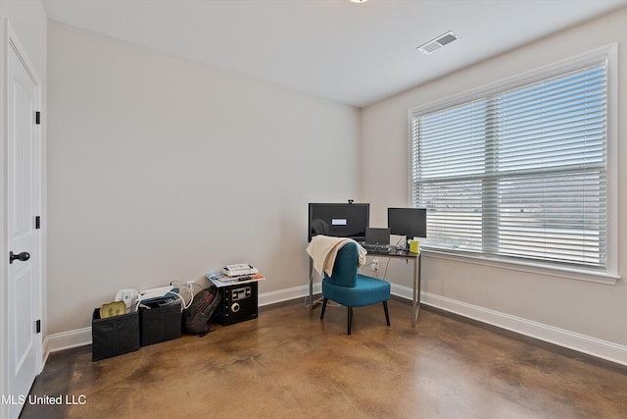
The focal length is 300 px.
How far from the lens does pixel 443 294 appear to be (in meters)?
3.59

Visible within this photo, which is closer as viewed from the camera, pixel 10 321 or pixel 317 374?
pixel 10 321

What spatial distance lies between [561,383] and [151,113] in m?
4.10

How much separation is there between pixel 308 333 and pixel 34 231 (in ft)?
7.71

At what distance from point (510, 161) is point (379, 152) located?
5.78ft

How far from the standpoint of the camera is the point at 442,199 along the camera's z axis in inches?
145

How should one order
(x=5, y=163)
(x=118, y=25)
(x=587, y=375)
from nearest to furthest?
(x=5, y=163), (x=587, y=375), (x=118, y=25)

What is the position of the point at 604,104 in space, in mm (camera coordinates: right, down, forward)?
(2407, -866, 2447)

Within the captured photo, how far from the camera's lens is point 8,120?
1607 mm

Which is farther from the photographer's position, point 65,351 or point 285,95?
point 285,95

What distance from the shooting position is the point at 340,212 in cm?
382

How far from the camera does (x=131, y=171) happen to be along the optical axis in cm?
285

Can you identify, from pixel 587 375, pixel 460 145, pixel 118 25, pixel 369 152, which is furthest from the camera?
pixel 369 152

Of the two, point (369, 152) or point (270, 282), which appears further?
point (369, 152)

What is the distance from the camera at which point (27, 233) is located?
1967 mm

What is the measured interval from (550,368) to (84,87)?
14.8ft

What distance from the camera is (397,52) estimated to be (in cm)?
301

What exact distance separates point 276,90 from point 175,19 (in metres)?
1.49

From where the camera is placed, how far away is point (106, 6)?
2.34 metres

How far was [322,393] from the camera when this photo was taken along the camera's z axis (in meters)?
1.97

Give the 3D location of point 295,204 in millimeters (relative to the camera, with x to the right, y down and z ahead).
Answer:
(-244, -66, 3990)

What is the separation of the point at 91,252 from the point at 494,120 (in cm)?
419

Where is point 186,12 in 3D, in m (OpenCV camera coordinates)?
(-1.03, -1.60, 2.40)
